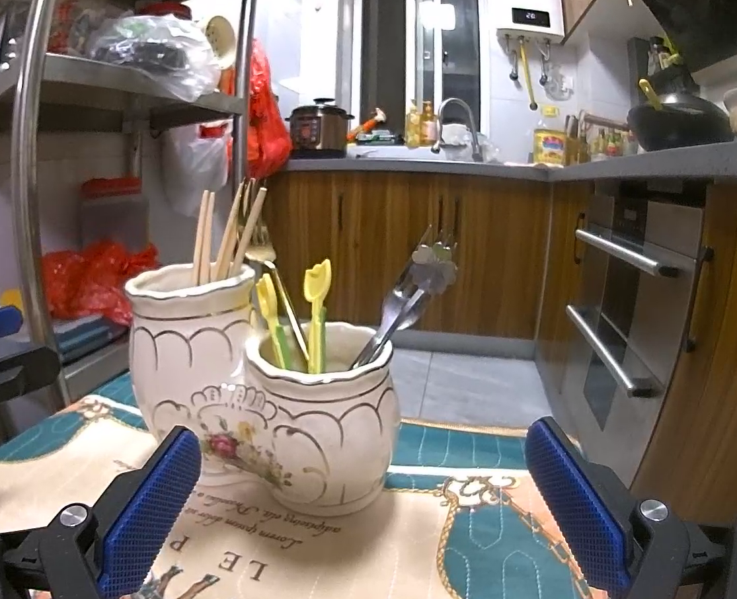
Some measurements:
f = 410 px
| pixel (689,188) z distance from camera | 19.2 inches |
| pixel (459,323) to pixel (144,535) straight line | 64.7 inches |
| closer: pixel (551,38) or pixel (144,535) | pixel (144,535) |
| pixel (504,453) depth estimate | 10.6 inches |
